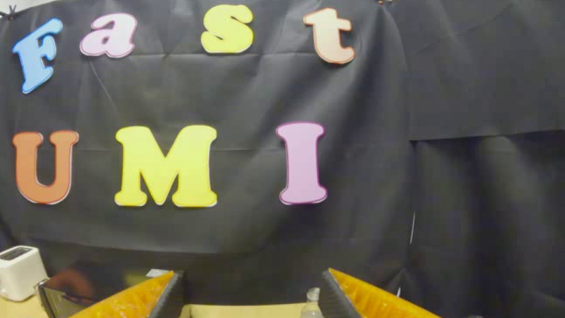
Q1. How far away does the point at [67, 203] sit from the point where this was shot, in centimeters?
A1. 75.3

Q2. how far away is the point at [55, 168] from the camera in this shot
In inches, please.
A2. 29.6

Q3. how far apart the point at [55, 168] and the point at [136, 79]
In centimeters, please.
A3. 47.2

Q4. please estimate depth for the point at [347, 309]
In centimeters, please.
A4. 10.1

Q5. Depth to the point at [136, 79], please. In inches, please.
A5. 33.0

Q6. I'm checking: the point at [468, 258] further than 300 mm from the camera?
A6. yes

